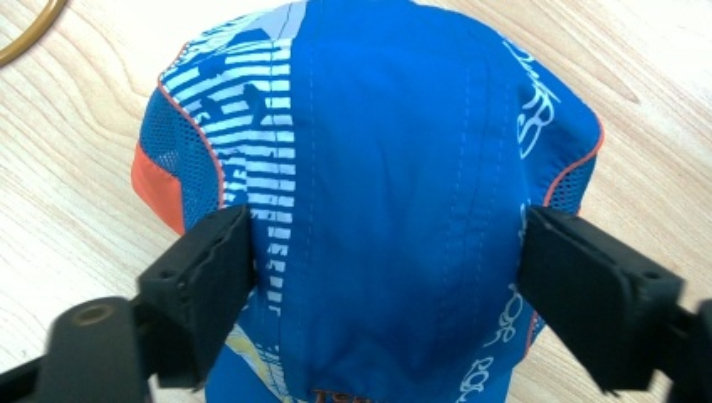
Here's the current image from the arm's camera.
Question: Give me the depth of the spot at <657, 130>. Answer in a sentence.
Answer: The z-distance from the camera to the spot at <657, 130> is 19.6cm.

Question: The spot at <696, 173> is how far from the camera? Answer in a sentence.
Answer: The distance from the camera to the spot at <696, 173> is 19.6cm.

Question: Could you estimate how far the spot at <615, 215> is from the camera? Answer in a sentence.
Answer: The depth of the spot at <615, 215> is 19.5cm.

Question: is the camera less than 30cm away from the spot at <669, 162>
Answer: yes

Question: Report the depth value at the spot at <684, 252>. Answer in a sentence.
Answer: The spot at <684, 252> sits 19.5cm from the camera.

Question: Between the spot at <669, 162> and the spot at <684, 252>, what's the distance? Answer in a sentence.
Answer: A string stretched from the spot at <669, 162> to the spot at <684, 252> would measure 5.0cm.

